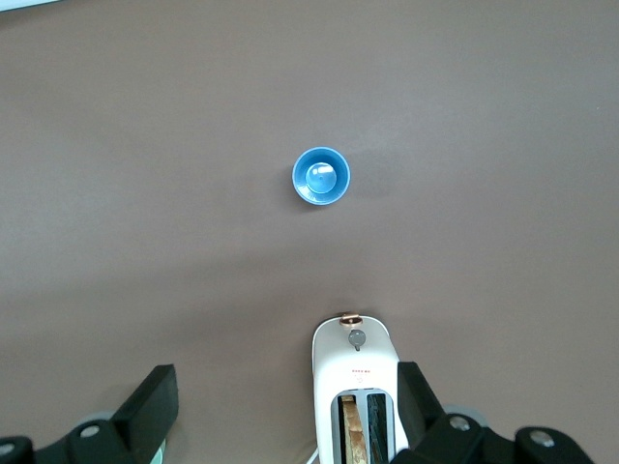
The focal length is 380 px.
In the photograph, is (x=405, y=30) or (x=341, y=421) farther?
(x=405, y=30)

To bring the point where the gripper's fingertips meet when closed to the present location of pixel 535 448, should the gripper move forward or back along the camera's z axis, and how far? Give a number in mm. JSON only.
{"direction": "back", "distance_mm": 72}

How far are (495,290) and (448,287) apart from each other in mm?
84

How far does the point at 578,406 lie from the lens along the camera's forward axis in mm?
678

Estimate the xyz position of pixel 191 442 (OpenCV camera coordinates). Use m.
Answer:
(-0.233, 0.402, 0.714)

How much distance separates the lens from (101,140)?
644 millimetres

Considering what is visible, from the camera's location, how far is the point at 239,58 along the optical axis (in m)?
0.62

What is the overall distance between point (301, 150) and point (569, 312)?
551 millimetres

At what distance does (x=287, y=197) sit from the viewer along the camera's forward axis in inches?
25.45

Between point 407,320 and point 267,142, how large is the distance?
1.302ft

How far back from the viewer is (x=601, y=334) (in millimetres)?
659

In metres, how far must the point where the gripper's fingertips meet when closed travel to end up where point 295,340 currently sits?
0.53

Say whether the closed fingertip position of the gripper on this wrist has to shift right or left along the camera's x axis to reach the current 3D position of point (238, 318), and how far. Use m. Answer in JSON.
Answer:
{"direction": "left", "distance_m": 0.122}

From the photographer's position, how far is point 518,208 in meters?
0.63

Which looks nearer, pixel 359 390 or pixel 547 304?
pixel 359 390

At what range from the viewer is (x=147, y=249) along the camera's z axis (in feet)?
2.19

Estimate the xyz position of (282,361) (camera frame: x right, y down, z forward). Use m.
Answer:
(-0.053, 0.234, 0.686)

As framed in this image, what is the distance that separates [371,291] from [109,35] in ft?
2.04

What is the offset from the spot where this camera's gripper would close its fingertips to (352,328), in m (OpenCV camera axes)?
(0.076, 0.093, 0.439)

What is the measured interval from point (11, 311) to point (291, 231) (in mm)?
548

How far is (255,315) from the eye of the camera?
26.61 inches

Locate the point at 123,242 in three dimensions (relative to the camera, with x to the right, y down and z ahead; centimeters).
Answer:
(-33.7, 1.5, 66.6)

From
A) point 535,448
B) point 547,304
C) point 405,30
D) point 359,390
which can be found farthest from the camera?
point 547,304

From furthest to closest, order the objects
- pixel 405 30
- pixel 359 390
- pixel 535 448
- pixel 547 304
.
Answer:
pixel 547 304
pixel 405 30
pixel 359 390
pixel 535 448

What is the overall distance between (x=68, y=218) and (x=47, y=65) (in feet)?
0.86

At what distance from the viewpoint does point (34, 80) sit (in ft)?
2.08

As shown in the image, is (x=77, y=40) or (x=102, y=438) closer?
(x=102, y=438)
